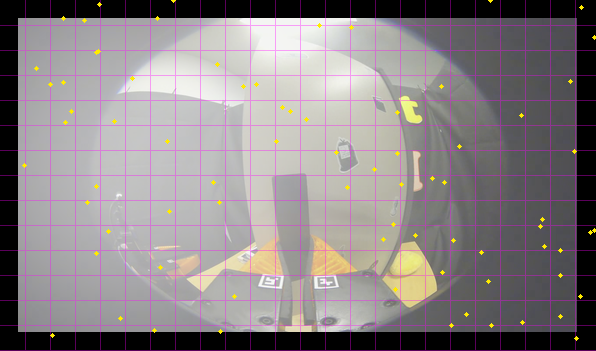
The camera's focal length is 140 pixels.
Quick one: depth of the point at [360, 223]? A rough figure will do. 6 inches
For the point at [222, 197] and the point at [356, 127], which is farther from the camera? the point at [222, 197]
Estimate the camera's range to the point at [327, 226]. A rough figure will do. 6 inches
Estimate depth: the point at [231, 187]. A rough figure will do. 30 inches
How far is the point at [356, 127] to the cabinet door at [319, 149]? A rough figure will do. 2 inches
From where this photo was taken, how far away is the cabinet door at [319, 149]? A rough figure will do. 6 inches
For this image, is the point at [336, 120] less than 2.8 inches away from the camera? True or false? false
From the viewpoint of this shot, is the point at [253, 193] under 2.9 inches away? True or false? false
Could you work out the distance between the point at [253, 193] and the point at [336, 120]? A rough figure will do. 5 inches
